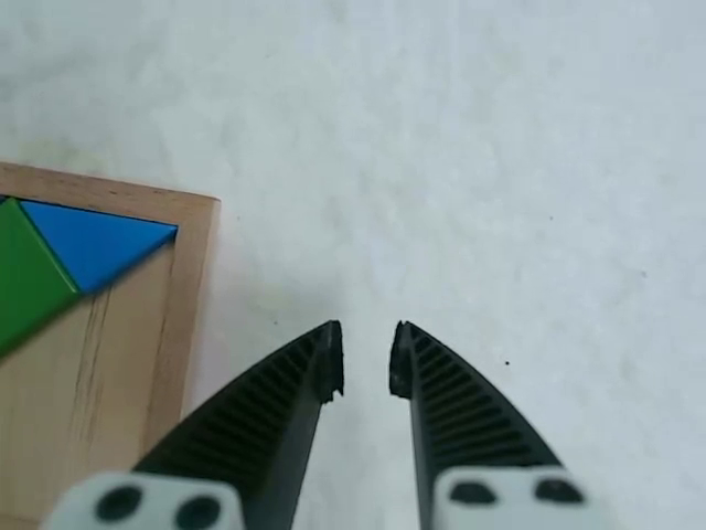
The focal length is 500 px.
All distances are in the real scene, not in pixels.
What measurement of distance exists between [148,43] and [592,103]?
141mm

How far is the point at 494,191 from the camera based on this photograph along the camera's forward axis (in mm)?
158

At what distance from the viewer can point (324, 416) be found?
15.6cm

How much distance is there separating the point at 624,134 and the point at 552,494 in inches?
4.92

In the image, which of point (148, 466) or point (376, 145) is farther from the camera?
point (376, 145)

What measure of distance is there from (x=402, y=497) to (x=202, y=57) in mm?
151

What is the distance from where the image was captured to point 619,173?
158 millimetres

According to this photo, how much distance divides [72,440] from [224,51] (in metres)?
0.129

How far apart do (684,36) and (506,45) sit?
58 mm

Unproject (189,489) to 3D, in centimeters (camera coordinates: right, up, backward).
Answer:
(-2.6, -3.3, -7.4)

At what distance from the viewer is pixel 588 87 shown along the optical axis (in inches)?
6.23

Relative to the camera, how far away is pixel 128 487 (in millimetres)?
74

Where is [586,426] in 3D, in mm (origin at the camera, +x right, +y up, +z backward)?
(69, -51, -157)

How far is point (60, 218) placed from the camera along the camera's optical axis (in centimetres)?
14.5

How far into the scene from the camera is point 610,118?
6.23 inches

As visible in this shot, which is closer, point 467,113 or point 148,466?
point 148,466

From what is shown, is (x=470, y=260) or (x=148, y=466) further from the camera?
(x=470, y=260)

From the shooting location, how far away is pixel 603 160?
0.518 ft

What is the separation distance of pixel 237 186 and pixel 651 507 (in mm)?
165

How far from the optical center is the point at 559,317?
0.157m

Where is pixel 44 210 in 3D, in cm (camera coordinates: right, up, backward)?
(-9.3, 1.6, -14.5)
